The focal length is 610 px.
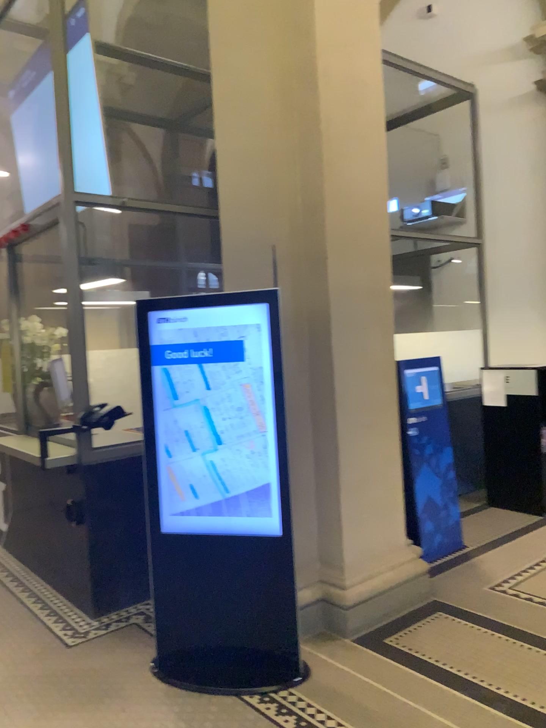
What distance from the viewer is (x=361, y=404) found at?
3.43 meters

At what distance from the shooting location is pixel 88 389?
11.9 feet

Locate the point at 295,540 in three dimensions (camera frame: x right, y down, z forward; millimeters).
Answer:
(130, 1002, 3303)

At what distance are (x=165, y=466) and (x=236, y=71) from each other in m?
2.20

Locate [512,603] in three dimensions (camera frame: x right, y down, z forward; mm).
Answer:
(1370, 1409, 3465)

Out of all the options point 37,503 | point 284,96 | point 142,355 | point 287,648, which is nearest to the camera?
point 287,648

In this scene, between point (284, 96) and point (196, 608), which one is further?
point (284, 96)

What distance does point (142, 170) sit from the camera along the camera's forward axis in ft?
13.7

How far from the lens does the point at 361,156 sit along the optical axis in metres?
3.33

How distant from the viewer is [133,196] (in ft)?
13.6

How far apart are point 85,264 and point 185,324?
1.10 meters

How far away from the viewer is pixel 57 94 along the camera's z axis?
11.7 feet

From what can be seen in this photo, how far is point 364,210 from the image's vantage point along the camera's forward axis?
135 inches

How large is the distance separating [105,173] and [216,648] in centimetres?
282

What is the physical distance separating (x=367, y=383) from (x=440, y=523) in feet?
4.57

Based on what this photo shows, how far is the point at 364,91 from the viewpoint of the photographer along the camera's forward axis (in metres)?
3.30

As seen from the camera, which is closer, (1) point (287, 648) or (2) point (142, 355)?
(1) point (287, 648)

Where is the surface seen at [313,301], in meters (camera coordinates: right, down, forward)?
(0.22, -0.30, 3.29)

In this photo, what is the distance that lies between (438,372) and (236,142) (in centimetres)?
215

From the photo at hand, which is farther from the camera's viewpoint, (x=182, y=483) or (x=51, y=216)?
(x=51, y=216)

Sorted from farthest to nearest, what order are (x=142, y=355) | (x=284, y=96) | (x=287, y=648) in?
(x=284, y=96) → (x=142, y=355) → (x=287, y=648)

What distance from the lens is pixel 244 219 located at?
3.46 m

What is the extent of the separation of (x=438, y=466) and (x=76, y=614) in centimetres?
250
